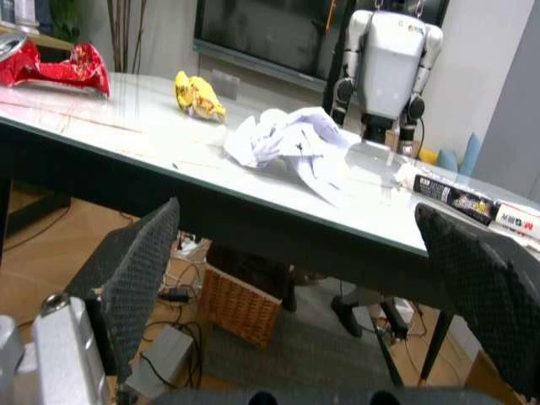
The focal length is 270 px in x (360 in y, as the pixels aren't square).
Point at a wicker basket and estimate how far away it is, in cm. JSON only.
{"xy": [231, 303], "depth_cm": 105.0}
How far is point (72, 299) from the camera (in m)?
0.066
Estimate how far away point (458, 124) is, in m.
2.482
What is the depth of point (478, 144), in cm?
234.2
